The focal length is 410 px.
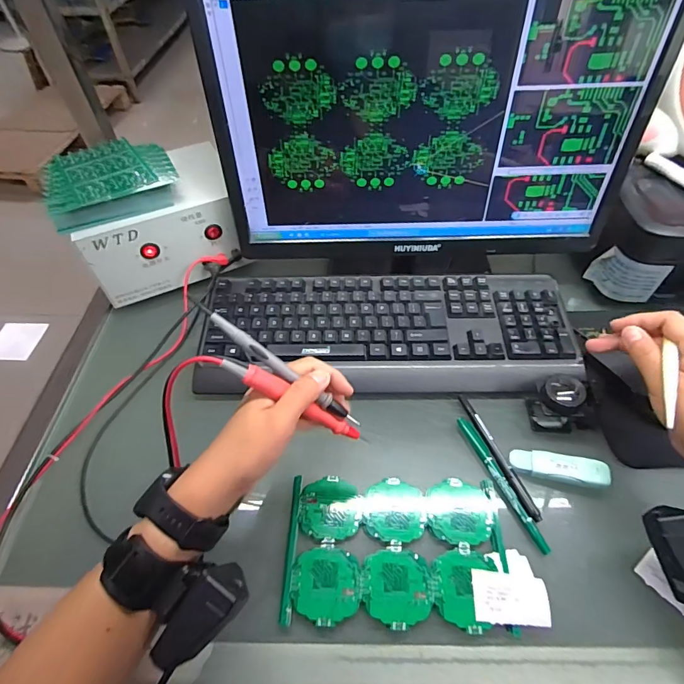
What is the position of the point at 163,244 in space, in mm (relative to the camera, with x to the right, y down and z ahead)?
(-223, -122, 515)

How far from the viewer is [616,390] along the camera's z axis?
444mm

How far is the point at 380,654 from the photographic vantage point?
1.060 ft

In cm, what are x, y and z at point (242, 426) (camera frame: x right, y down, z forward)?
(-7.0, 6.0, 29.2)

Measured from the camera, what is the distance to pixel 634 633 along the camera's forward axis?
0.326 meters

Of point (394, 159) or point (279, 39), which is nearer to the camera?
point (394, 159)

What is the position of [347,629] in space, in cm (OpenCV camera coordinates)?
(0.5, 23.1, 33.0)

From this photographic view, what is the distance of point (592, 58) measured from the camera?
0.381m

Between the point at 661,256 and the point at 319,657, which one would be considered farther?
the point at 661,256

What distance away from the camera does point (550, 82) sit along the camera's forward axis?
0.392 m

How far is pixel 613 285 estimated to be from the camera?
52.3cm

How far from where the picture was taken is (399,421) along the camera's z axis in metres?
0.442

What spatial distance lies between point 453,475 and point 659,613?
186 millimetres

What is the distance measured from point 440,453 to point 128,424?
1.099ft

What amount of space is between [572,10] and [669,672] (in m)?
0.539

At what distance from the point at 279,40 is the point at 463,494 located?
1142 mm

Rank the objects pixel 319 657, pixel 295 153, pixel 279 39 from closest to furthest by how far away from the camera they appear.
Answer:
1. pixel 319 657
2. pixel 295 153
3. pixel 279 39

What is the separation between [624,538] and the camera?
0.368 meters

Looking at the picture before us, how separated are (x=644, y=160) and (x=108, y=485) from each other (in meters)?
0.729

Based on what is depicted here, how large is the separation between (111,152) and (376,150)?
12.97 inches

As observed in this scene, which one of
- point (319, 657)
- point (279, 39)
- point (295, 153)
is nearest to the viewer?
point (319, 657)

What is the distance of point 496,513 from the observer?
1.228 ft

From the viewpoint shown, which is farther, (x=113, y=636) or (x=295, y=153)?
(x=295, y=153)
